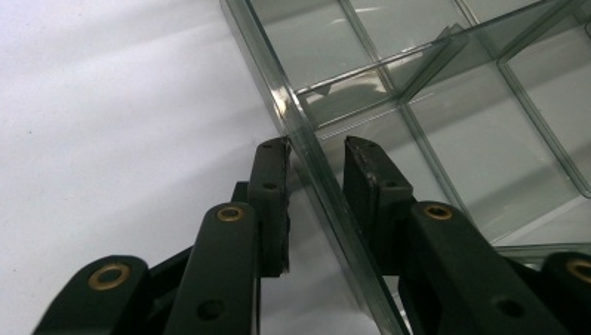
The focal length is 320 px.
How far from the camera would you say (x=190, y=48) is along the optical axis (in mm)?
121

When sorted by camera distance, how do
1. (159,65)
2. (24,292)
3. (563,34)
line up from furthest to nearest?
(563,34) → (159,65) → (24,292)

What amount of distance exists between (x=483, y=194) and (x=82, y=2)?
16.6 centimetres

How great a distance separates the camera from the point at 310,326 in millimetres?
101

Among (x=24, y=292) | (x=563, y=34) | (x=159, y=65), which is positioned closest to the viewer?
(x=24, y=292)

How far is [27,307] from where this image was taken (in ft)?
0.308

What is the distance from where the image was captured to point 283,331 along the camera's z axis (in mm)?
100

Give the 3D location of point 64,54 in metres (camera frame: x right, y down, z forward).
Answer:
(-0.083, -0.041, 0.115)

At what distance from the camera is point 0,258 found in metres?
0.096

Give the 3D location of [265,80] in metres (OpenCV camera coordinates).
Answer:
(-0.011, -0.032, 0.118)

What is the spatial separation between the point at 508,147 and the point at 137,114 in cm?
13.9

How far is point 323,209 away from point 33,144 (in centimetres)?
9.8

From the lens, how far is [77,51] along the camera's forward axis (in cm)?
11.6

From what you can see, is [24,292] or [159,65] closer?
[24,292]

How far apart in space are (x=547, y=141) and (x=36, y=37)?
0.645ft

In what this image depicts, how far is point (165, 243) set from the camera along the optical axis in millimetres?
103

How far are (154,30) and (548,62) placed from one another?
6.34 inches

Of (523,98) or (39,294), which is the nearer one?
(39,294)

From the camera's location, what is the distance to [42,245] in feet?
0.323

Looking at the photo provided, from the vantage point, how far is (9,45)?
0.113 m

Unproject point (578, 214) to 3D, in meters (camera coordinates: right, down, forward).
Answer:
(0.106, 0.018, 0.119)

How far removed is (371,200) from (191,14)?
0.102 meters

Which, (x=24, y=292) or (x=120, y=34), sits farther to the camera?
(x=120, y=34)
